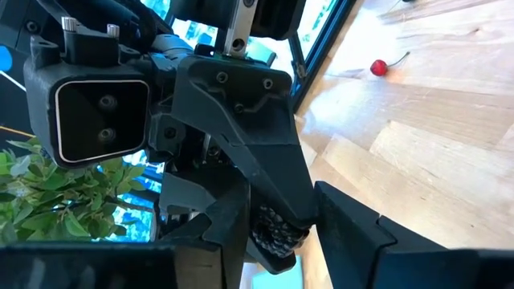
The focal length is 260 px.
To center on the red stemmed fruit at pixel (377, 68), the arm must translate right.
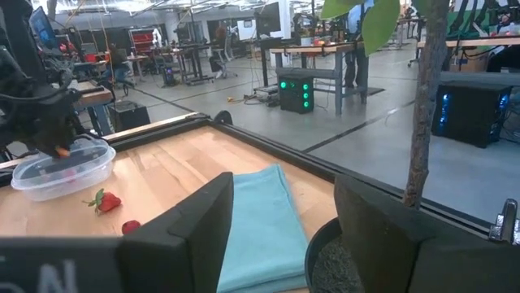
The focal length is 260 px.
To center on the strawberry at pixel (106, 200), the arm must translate left.
